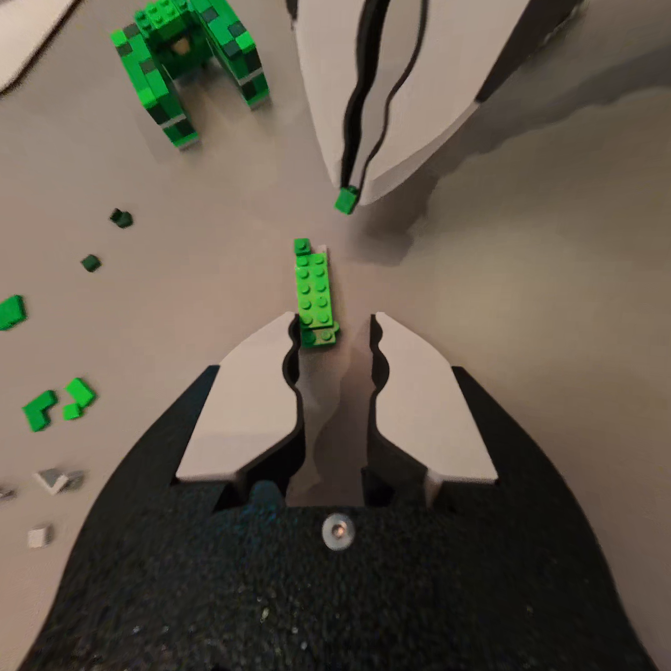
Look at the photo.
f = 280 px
Question: Depth-wise, which is further back, the point at (71, 376) or the point at (611, 315)?
Answer: point at (71, 376)

Question: Check: the point at (653, 374) nearer than 3 in to camera?
Answer: nope

Question: i need the depth for the point at (235, 142)
(Unit: inches) No need to be exact. Leave out the unit.
Answer: 7

Question: How much farther into the scene does the point at (315, 198) lie than the point at (447, 69), in inches? No need to be exact. Leave out the unit.
Answer: 3

Question: How far from the point at (71, 376) is the point at (235, 142), in inches? No need to be exact. Leave out the unit.
Answer: 7

Question: Checking: how far is the point at (90, 26) from the point at (447, 69), in inches? No need to be exact. Leave out the unit.
Answer: 12

Question: Checking: how far is the point at (90, 26) from my camera right now, in inches? No need to be exact. Leave out the unit.
Answer: 8

